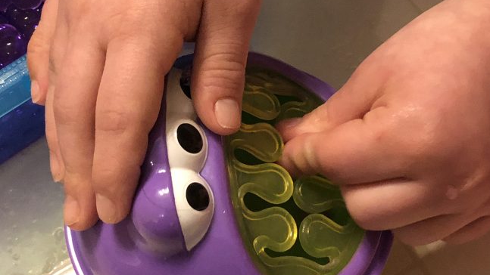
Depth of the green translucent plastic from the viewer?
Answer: About 31.5 cm from the camera.
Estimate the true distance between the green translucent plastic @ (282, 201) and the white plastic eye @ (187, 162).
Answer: Just about 4.1 cm.
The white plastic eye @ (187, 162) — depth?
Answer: Estimated at 28.8 cm.
